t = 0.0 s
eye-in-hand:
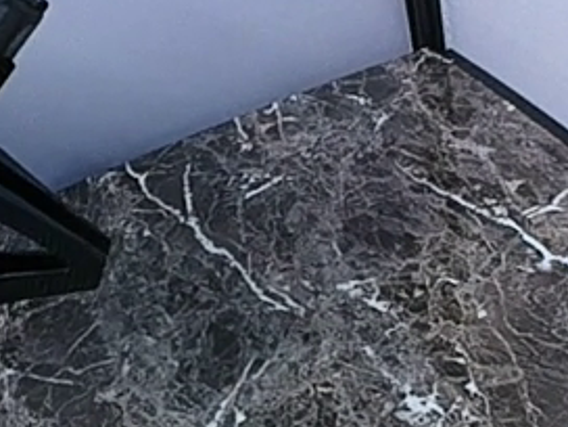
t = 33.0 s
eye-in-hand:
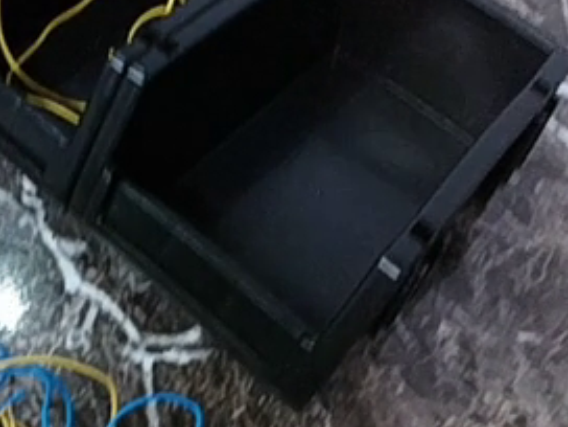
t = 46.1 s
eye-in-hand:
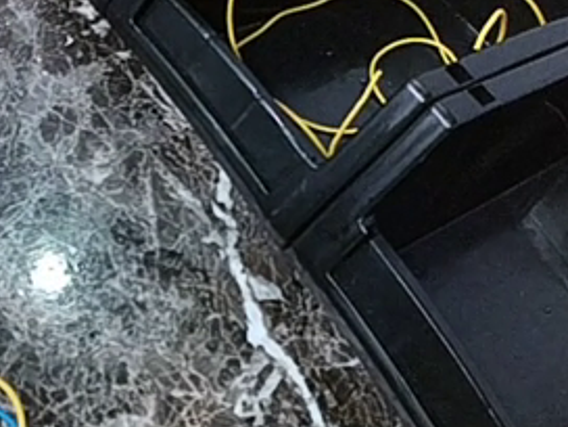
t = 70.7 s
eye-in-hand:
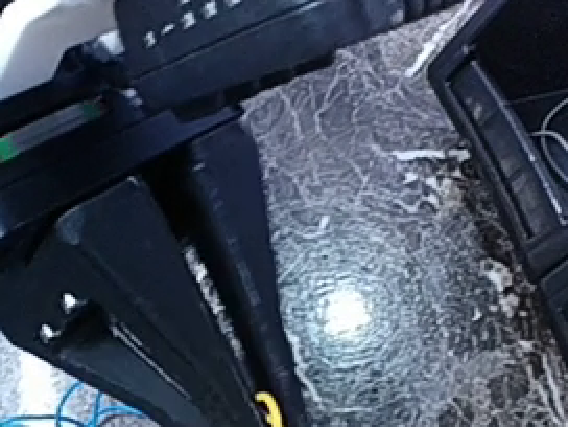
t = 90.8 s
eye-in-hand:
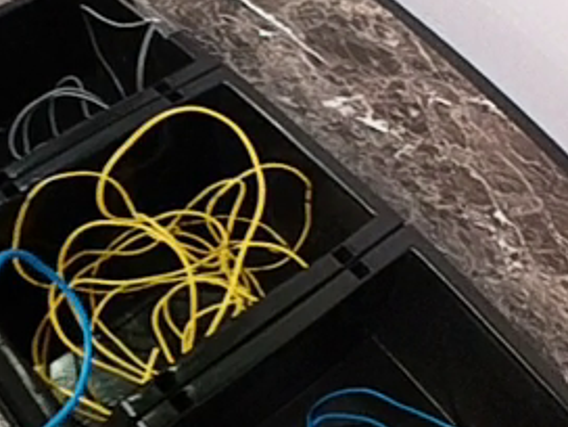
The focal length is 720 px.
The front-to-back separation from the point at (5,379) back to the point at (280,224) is 7.2 centimetres.
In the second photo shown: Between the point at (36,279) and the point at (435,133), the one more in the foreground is the point at (36,279).
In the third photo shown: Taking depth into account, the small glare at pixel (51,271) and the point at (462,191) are 14.7 centimetres apart.
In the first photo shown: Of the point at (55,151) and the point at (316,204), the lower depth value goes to the point at (316,204).
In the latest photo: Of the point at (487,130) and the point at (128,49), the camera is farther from the point at (487,130).
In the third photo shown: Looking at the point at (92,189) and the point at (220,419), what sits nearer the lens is the point at (220,419).
